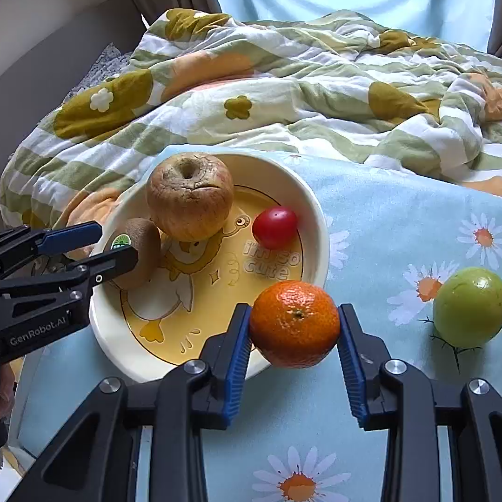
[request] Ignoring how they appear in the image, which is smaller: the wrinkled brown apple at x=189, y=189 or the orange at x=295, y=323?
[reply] orange
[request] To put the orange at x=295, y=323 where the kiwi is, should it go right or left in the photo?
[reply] left
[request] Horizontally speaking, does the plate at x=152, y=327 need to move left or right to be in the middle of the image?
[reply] right
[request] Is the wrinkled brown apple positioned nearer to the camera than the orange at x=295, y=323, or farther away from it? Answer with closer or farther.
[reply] farther
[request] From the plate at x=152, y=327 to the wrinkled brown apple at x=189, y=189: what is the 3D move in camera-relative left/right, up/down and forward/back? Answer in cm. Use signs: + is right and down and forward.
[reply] [+3.8, -10.3, -1.3]
